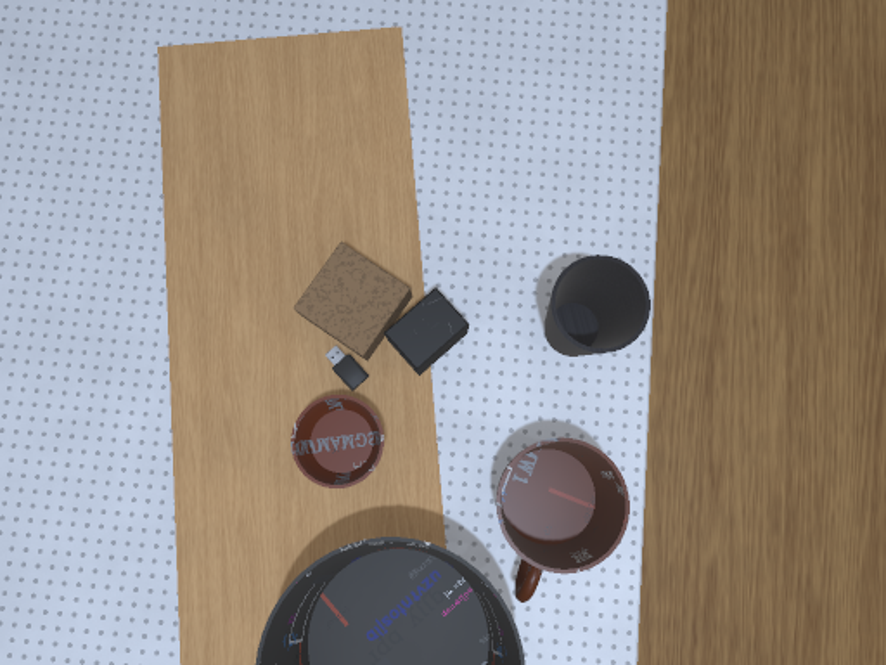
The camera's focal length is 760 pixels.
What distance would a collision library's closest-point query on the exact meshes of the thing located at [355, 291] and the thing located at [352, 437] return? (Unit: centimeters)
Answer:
about 3.1 cm
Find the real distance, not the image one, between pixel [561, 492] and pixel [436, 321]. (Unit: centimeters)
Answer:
about 16.9 cm
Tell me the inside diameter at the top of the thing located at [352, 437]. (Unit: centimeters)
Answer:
about 6.5 cm
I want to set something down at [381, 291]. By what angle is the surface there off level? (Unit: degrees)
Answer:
about 0°
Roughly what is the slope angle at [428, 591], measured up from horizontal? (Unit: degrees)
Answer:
about 0°
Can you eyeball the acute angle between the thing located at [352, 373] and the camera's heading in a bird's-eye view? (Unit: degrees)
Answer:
about 41°
